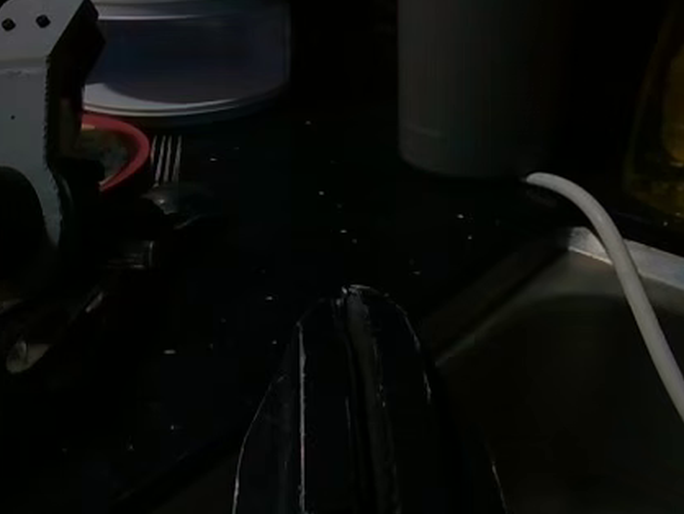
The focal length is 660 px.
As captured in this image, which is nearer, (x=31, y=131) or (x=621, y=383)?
(x=31, y=131)

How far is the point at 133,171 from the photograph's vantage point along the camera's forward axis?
426 millimetres

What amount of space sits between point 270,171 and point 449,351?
0.194m

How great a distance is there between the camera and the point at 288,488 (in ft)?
0.231

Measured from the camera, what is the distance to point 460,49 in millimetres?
418

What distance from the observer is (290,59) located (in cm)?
61.1

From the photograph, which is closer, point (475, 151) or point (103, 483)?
point (103, 483)

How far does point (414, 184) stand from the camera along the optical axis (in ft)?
1.514

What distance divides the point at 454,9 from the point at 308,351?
367 millimetres

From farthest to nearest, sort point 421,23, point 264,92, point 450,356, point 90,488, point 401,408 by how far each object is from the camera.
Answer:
point 264,92
point 421,23
point 450,356
point 90,488
point 401,408

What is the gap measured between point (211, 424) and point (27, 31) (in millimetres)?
182

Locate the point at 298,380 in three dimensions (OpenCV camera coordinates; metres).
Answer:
(-0.006, 0.015, 0.083)

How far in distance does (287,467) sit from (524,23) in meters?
0.390

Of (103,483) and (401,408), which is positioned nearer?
(401,408)

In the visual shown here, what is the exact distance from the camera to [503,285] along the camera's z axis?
400 millimetres

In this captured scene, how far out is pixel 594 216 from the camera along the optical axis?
42.3cm

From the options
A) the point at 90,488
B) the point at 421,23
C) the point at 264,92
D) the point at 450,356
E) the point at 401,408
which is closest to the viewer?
the point at 401,408

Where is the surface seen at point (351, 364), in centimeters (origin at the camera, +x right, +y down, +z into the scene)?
(0.1, 1.3, 8.5)

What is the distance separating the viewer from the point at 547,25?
410 mm

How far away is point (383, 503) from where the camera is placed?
0.066m

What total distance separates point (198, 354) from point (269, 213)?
0.142m

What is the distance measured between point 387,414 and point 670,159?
417mm

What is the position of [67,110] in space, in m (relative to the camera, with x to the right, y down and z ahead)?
(-0.118, -0.063, 0.273)
